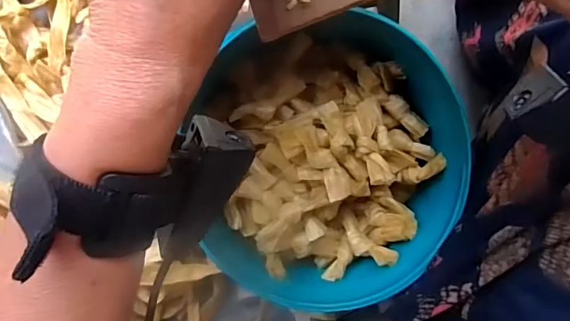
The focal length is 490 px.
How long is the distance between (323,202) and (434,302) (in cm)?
14.4

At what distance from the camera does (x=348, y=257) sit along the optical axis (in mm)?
495

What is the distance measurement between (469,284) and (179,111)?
263mm

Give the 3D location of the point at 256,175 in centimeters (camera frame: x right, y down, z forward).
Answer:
(-2.9, 1.5, 49.5)

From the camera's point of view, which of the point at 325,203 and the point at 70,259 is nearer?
the point at 70,259

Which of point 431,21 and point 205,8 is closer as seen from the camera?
point 205,8

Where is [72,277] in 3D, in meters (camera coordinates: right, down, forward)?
(-0.084, 0.046, 0.192)

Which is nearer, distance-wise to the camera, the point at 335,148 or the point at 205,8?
the point at 205,8

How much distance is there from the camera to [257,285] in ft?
1.510

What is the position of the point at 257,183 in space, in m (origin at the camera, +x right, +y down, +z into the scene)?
(-0.028, 0.024, 0.500)

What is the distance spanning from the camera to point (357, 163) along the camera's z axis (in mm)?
482

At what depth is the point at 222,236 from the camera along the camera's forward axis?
1.581ft

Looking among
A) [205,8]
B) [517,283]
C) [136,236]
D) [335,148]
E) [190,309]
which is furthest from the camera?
[190,309]

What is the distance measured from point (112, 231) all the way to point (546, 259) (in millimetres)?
282

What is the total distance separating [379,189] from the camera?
513 millimetres

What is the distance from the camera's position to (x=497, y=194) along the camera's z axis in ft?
1.148

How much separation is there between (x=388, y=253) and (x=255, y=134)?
17.6 centimetres

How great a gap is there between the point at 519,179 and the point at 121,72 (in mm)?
276

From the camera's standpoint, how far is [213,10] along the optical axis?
0.571ft

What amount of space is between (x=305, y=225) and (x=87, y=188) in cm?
32.2

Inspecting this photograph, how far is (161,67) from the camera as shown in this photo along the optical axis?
0.575ft

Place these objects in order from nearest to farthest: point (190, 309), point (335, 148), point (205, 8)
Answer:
1. point (205, 8)
2. point (335, 148)
3. point (190, 309)

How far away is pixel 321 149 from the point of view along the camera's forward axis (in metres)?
0.470
